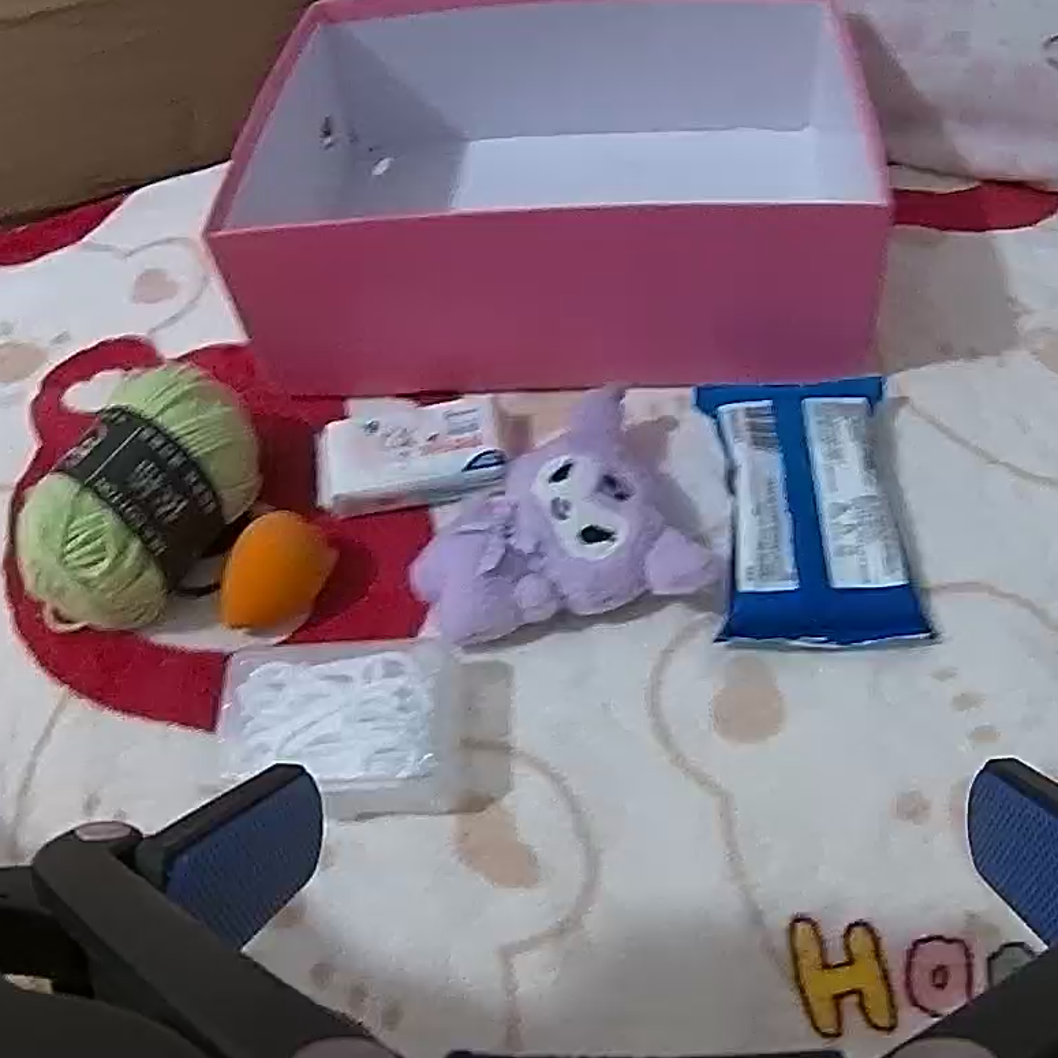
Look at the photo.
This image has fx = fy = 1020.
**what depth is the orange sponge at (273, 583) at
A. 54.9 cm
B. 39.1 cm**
B

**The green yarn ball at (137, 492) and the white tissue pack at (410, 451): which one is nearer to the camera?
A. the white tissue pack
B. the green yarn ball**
B

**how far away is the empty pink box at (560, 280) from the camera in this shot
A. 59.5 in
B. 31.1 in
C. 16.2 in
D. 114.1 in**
C

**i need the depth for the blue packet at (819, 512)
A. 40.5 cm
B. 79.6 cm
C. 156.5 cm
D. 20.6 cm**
A

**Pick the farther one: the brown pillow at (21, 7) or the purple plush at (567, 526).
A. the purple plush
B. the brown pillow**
B

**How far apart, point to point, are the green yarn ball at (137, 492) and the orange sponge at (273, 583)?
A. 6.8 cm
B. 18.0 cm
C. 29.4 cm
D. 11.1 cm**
A

